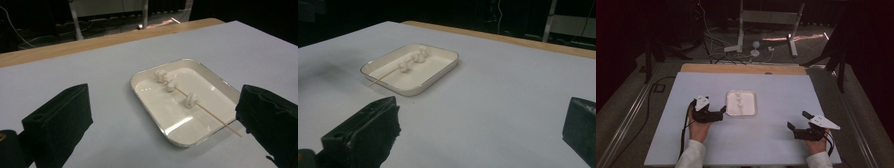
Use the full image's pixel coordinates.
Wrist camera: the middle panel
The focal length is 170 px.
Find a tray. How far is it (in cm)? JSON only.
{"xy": [411, 92], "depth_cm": 26.5}
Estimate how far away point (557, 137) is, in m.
0.201
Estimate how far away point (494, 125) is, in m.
0.220
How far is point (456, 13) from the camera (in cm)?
156.6
